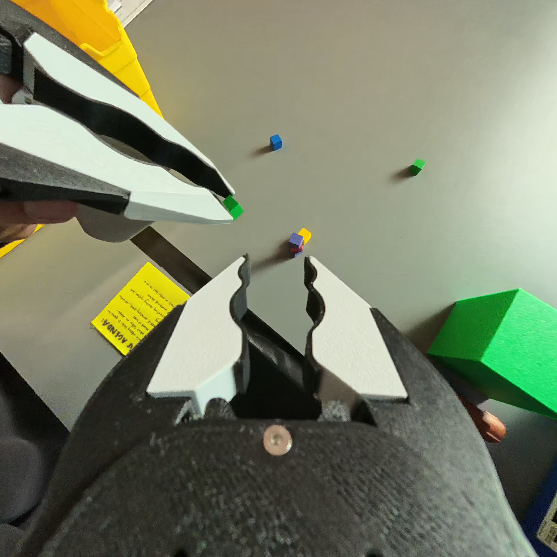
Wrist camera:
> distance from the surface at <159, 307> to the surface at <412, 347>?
221 mm
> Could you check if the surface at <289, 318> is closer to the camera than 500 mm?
Yes
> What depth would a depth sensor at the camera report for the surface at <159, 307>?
228 mm
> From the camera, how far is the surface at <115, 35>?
199 mm
